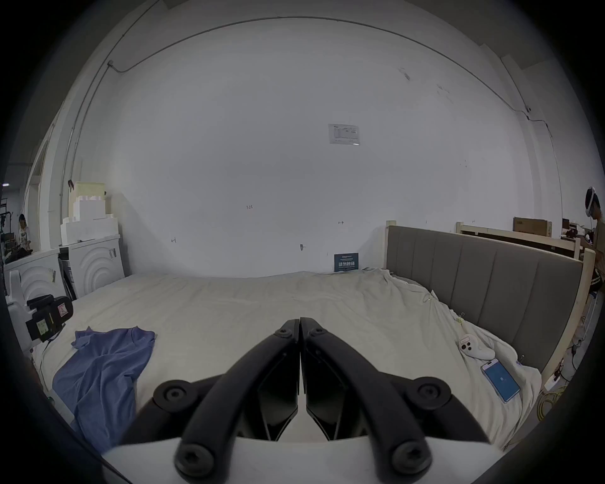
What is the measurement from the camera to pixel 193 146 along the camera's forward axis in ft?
3.429

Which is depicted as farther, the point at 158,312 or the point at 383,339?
the point at 158,312

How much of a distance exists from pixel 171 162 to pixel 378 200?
159.3cm

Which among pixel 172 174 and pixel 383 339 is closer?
pixel 383 339

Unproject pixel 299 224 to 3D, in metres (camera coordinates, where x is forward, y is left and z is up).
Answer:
(1.174, 0.022, 0.121)

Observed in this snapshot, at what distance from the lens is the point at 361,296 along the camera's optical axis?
74.8 centimetres

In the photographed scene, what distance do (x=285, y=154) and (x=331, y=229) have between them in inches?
23.52

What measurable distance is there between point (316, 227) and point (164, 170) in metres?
1.270

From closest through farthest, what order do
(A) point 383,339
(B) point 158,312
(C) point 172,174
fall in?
(A) point 383,339
(B) point 158,312
(C) point 172,174

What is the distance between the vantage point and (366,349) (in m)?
0.432

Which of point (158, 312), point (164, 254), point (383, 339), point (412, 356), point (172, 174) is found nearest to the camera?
point (412, 356)

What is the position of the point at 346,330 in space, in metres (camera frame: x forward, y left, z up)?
(0.529, -0.143, -0.288)

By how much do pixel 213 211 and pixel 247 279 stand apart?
1.714 feet

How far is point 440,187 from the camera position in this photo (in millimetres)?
1187

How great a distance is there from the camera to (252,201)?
1136 millimetres

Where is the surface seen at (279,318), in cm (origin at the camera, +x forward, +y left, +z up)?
(63.1, 8.6, -28.4)

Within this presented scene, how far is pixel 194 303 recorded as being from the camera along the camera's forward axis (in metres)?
0.712

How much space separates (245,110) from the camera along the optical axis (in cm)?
103.1

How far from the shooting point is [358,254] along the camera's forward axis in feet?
4.013

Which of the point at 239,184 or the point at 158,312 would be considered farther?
the point at 239,184

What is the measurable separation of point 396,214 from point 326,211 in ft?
1.758

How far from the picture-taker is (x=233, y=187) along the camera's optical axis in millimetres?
1115

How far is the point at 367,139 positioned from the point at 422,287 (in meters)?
1.052
